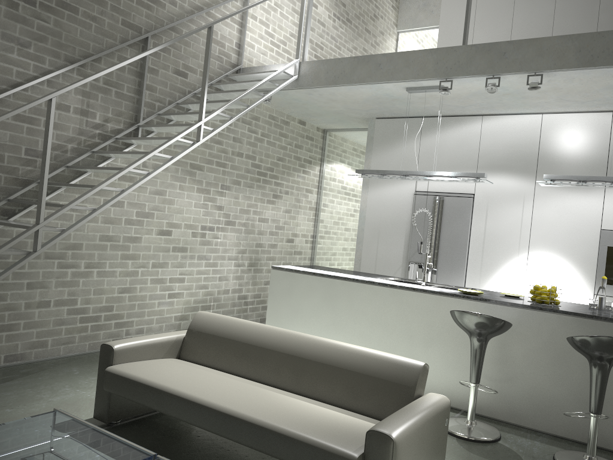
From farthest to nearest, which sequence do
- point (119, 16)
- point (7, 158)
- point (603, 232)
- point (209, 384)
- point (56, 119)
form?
point (603, 232) → point (119, 16) → point (56, 119) → point (7, 158) → point (209, 384)

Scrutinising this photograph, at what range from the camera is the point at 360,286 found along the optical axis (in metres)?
5.07

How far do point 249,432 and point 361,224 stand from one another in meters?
4.76

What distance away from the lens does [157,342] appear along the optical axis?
3707 millimetres

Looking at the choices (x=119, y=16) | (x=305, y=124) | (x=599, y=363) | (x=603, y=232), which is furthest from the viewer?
(x=305, y=124)

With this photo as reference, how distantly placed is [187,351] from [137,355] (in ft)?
1.30

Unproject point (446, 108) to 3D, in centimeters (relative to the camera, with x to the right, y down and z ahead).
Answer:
(167, -145, 633)

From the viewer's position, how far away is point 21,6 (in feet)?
14.2

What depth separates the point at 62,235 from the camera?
380 centimetres

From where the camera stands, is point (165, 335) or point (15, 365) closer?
point (165, 335)

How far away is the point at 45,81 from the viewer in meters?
4.54

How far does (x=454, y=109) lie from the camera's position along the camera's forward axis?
20.8ft

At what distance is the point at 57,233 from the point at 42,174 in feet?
4.05

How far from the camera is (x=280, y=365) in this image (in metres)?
3.43

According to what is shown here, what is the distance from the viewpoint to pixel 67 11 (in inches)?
183

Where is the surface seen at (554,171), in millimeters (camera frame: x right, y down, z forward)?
(2783, -655, 5954)

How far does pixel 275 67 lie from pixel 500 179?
9.70 feet

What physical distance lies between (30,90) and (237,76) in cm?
246

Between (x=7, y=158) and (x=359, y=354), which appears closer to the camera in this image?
(x=359, y=354)

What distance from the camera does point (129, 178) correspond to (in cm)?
535

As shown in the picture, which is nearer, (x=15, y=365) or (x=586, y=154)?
(x=15, y=365)

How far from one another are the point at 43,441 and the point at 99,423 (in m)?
0.96

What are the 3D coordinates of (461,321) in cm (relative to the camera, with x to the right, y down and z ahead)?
(115, 68, 394)
